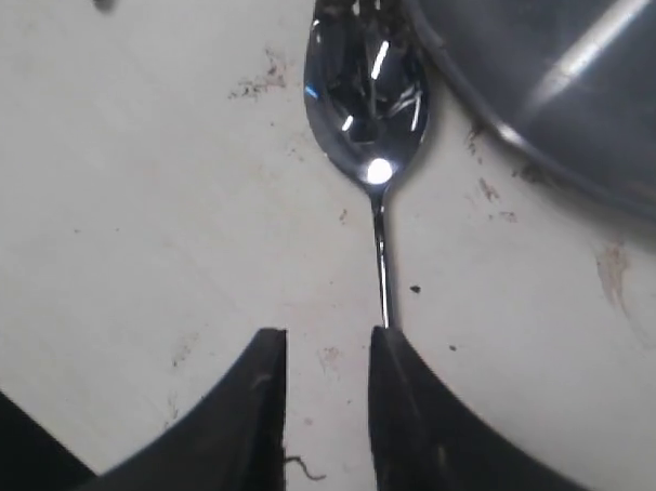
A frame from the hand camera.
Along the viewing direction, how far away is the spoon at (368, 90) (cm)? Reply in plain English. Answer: 16.3 centimeters or so.
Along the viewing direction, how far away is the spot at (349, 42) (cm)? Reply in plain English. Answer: 16.1 centimeters or so.
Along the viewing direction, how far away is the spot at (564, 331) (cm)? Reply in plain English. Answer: 18.1 centimeters or so.
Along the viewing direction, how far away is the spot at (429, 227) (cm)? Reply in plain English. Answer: 17.8 centimeters or so.
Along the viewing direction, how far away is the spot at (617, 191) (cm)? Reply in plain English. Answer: 15.3 centimeters or so.
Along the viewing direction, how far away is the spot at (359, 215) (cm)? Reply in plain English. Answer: 17.9 centimeters or so.
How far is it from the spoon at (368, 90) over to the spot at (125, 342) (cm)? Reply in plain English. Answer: Around 12.7 centimeters, point to point.
